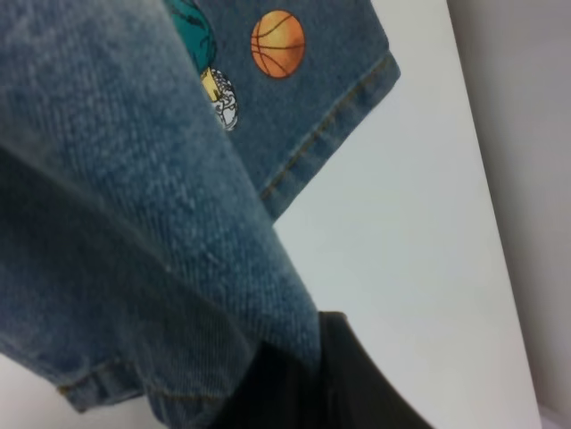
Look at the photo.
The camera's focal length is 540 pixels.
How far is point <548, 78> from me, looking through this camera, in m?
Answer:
0.303
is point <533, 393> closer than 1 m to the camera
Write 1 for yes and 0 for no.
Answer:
1
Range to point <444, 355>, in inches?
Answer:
14.5
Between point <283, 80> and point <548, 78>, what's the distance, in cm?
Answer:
15.8
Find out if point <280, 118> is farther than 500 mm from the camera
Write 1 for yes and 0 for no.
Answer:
0
